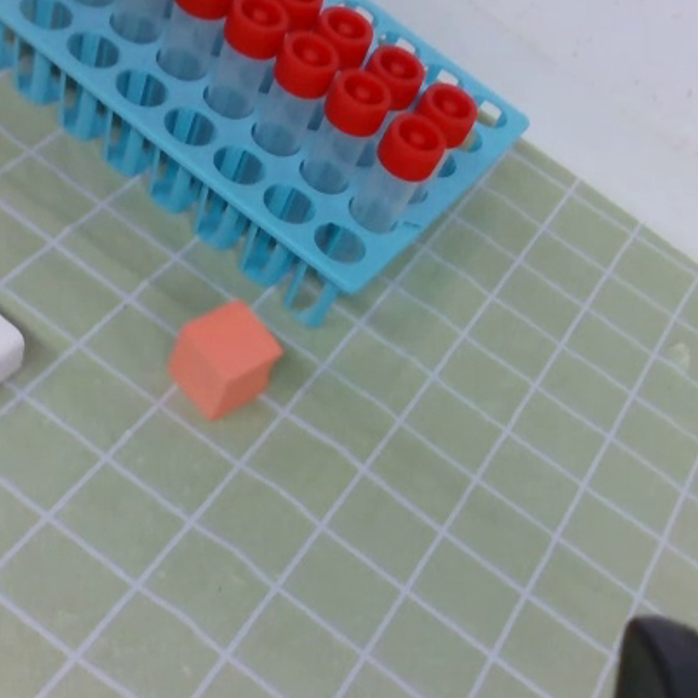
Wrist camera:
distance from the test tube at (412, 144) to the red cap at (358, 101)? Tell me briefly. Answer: Approximately 1.3 in.
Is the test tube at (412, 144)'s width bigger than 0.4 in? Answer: yes
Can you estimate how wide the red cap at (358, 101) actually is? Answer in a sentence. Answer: I'd estimate 1.1 in.
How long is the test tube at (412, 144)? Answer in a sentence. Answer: I'd put the test tube at (412, 144) at 2.3 in.
